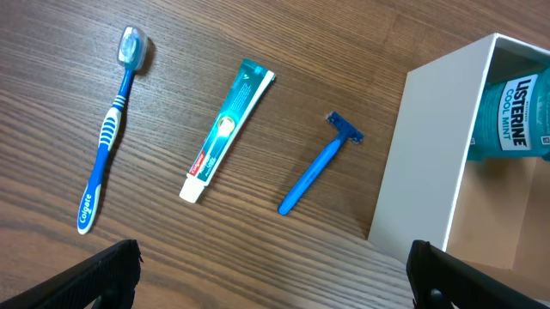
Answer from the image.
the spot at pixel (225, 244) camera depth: 268 millimetres
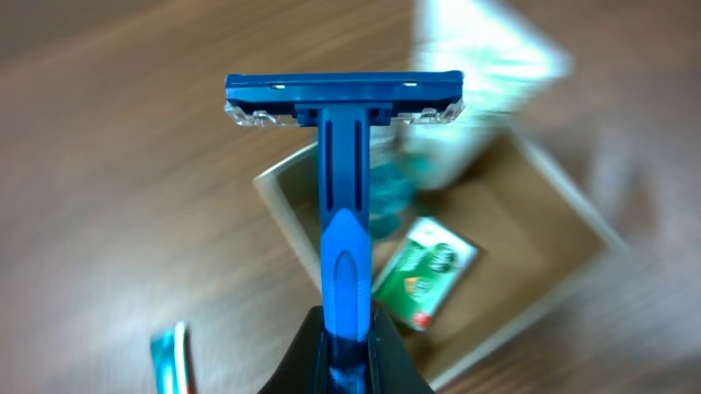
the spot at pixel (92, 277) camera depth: 343 millimetres
